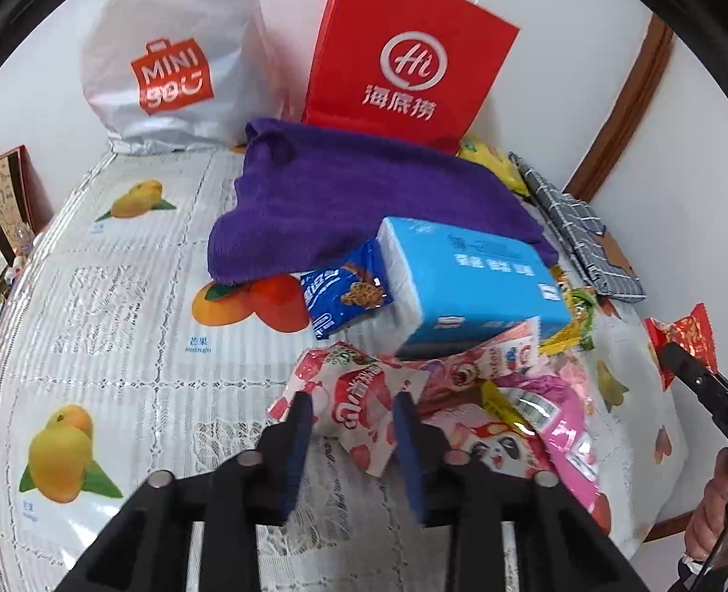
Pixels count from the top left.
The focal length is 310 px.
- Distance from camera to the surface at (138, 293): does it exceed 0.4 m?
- no
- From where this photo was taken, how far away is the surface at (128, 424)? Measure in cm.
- It's roughly 12.0 cm from the lens.
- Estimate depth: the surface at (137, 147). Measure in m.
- The camera is 0.268 m from the surface at (137, 147).
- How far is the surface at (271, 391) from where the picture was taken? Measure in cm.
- Estimated at 16.3 cm.
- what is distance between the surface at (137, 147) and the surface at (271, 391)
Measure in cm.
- I'd say 35.1 cm.
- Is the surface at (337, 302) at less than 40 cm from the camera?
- yes
